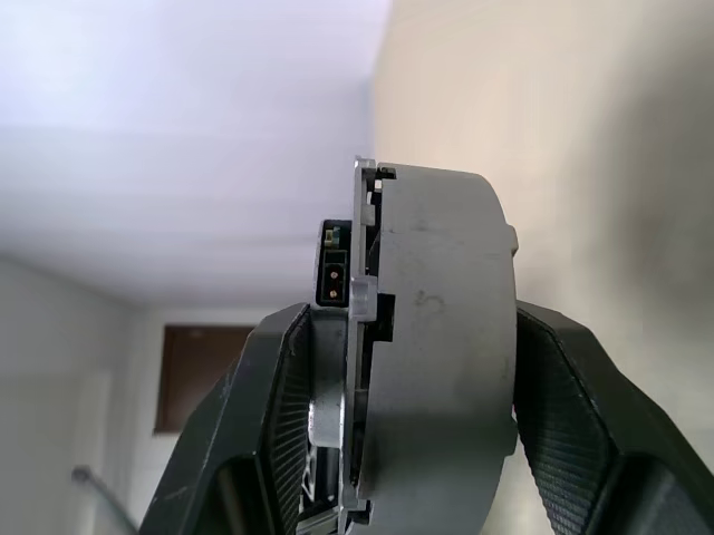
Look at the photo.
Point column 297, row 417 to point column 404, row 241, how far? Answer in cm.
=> Approximately 3.7 cm
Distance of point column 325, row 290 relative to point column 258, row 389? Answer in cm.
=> Approximately 3.5 cm
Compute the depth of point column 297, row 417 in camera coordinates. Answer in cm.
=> Approximately 7.7 cm
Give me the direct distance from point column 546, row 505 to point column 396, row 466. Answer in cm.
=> Approximately 2.7 cm
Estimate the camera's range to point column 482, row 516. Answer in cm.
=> Approximately 8.2 cm
